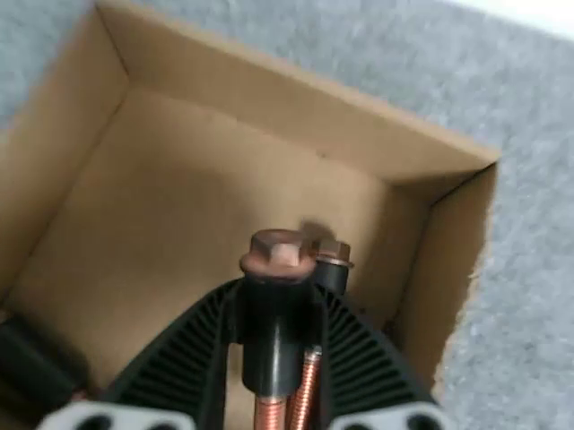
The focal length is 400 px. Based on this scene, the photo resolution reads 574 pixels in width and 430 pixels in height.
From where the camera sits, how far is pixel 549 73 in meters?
0.215

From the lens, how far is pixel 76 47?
14.6cm

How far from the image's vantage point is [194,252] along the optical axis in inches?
6.91

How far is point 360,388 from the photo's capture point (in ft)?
0.273

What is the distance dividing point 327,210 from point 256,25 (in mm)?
106

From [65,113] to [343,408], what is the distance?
14.4 centimetres

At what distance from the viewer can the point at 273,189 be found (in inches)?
7.29

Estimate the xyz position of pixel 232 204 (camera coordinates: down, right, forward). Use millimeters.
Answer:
(-5, -29, 182)

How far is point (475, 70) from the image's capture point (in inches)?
8.37

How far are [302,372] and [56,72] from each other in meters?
0.131

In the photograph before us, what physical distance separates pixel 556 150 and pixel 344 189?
11.1 centimetres

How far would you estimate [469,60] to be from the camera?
0.214m

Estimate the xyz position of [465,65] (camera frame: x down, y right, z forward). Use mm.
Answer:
(-79, 88, 213)

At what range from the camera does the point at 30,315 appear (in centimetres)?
16.3

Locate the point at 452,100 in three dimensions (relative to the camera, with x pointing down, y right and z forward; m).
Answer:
(-0.059, 0.079, 0.207)

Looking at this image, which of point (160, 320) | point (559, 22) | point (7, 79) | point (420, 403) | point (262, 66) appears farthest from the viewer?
point (559, 22)

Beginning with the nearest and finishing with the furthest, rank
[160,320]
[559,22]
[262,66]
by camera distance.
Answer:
[262,66], [160,320], [559,22]

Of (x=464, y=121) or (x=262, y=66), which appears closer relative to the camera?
(x=262, y=66)

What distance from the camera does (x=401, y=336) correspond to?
0.531 feet

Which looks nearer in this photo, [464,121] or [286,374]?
[286,374]

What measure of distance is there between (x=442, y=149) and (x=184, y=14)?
5.88 inches
